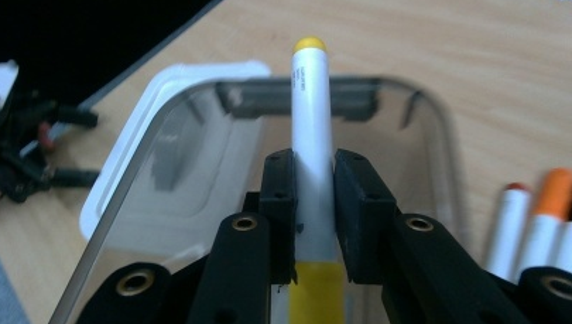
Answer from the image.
Looking at the surface at (382,79) and the surface at (235,156), the camera sits closer to the surface at (382,79).
Straight-line distance, the surface at (382,79) to the surface at (235,156): 18.6 centimeters.
Taking the surface at (383,103) as the reference, the surface at (50,304) is farther away by 10.3 centimeters.
From the surface at (462,221) to the surface at (50,304) it is 33.9 centimeters.
Between the surface at (499,75) and the surface at (44,44), the greater distance from the camera belongs to the surface at (44,44).
Along the camera's viewing axis, the surface at (462,221) is 12.2 centimeters out.
